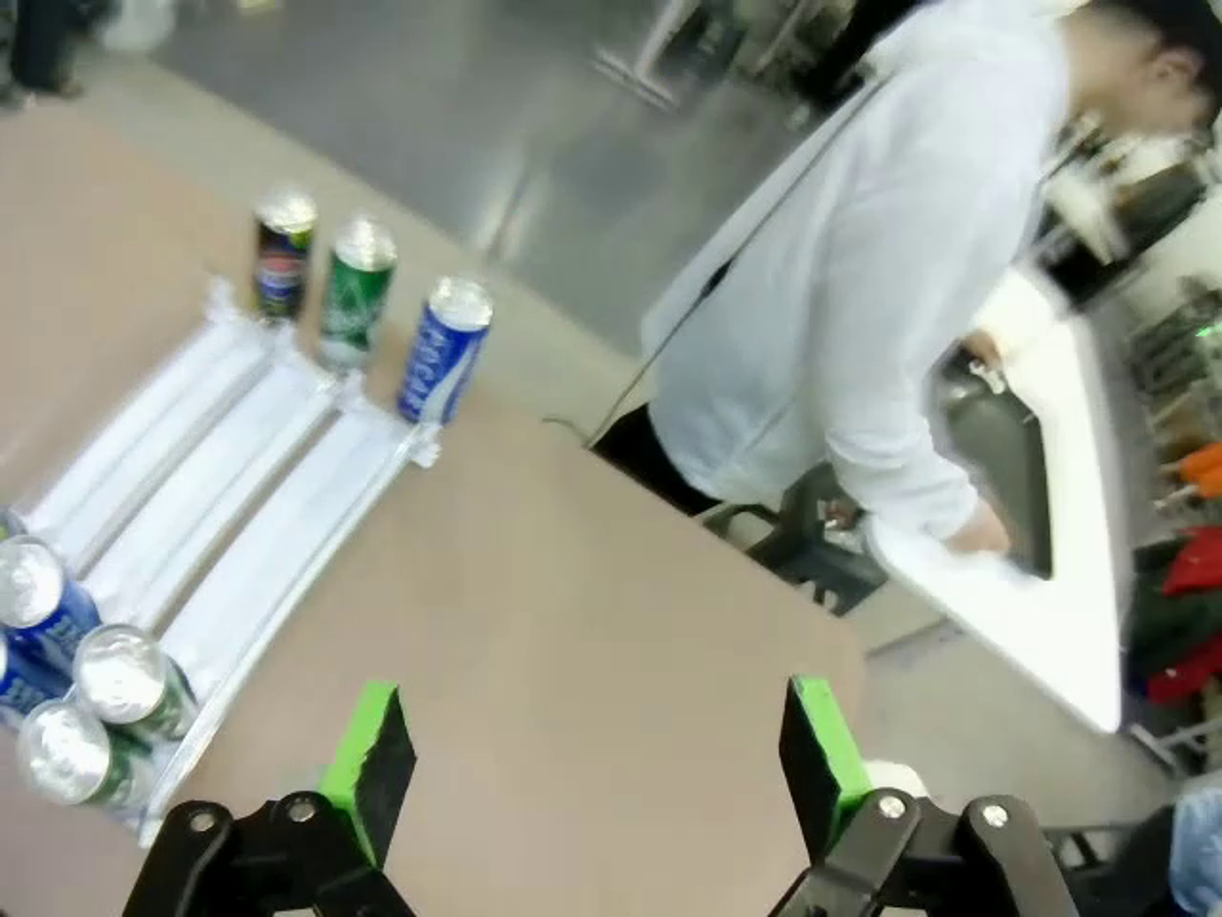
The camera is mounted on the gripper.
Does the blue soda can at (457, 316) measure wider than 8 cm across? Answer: No
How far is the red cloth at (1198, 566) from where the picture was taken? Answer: 238.9 cm
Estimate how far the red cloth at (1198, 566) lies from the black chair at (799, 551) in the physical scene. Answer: 254.6 cm
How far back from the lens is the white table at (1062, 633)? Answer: 83.9 cm
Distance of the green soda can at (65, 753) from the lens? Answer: 24.0 cm
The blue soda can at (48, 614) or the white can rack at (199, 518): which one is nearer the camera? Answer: The blue soda can
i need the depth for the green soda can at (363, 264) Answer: 46.6 cm
